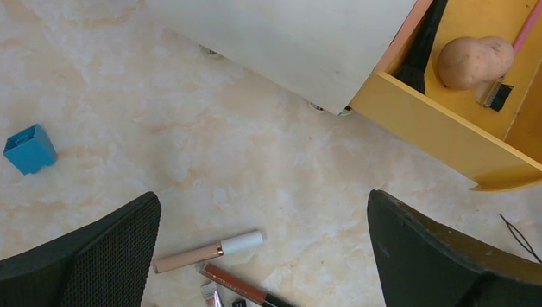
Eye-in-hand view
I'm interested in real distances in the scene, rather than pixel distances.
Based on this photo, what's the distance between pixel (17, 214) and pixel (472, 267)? Approximately 398 mm
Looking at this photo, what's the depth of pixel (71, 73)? Approximately 379 mm
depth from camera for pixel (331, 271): Approximately 364 mm
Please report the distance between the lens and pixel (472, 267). Approximately 76 mm
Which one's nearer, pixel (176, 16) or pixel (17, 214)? Pixel (176, 16)
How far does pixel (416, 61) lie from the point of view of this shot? Approximately 288 mm
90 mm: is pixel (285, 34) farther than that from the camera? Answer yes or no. Yes
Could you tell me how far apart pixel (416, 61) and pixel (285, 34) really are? Approximately 124 mm
